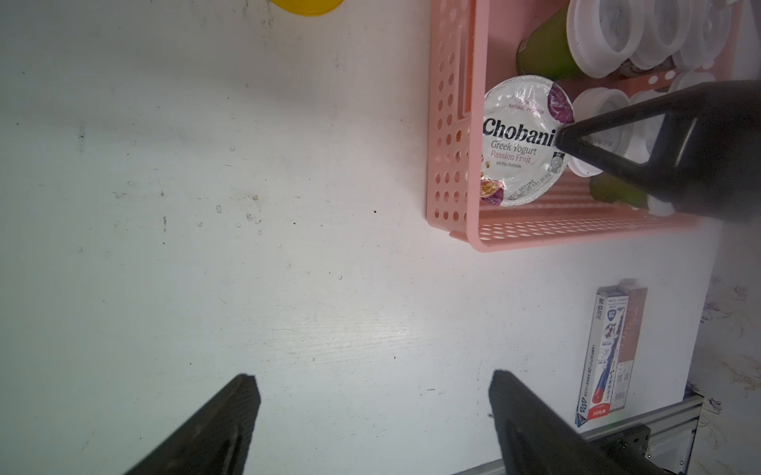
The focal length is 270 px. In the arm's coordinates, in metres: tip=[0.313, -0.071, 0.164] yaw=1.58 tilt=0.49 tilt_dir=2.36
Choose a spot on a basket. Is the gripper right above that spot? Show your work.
Basket: at (479, 30)
Where the gripper would land: (315, 271)
Gap right in the picture ≈ 0.101 m
Gap up in the picture ≈ 0.163 m
Picture right, in the arm's axes = (cos(yaw), sin(yaw)) = (cos(1.58), sin(1.58)) = (-0.009, 1.000)
Picture up, in the arm's axes = (-sin(yaw), cos(yaw)) = (-1.000, -0.009)
Move = gap right * picture right + gap up * picture up = 0.101 * (-0.009, 1.000) + 0.163 * (-1.000, -0.009) = (-0.164, 0.100) m
New position = tip + move = (0.313, -0.071) + (-0.164, 0.100) = (0.149, 0.029) m
Length of the move = sqrt((-0.164)^2 + 0.100^2) = 0.192 m
Lined up (within 0.02 m)? 0.192 >= 0.02, so no
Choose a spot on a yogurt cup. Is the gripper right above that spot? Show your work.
Yogurt cup: at (587, 38)
Where the gripper would land: (315, 271)
Gap right in the picture ≈ 0.204 m
Gap up in the picture ≈ 0.176 m
Picture right, in the arm's axes = (cos(yaw), sin(yaw)) = (cos(1.58), sin(1.58)) = (-0.009, 1.000)
Picture up, in the arm's axes = (-sin(yaw), cos(yaw)) = (-1.000, -0.009)
Move = gap right * picture right + gap up * picture up = 0.204 * (-0.009, 1.000) + 0.176 * (-1.000, -0.009) = (-0.178, 0.202) m
New position = tip + move = (0.313, -0.071) + (-0.178, 0.202) = (0.135, 0.131) m
Length of the move = sqrt((-0.178)^2 + 0.202^2) = 0.269 m
Lined up (within 0.02 m)? 0.269 >= 0.02, so no
